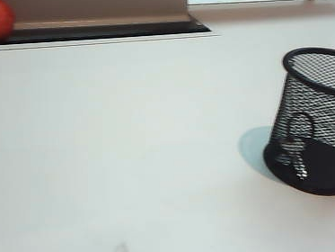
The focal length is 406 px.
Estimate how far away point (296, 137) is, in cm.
33.8
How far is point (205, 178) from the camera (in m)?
0.350
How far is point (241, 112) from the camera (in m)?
0.454
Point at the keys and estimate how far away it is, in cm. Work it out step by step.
Location: (296, 150)
Edge pixels: (279, 142), (305, 146)
Size in the image = √((305 - 279)² + (146 - 142)²) = 26 px
Real size ≈ 2.3 cm
Distance = focal length · real size / size in the image = 406 · 2.3 / 26 = 35.9 cm
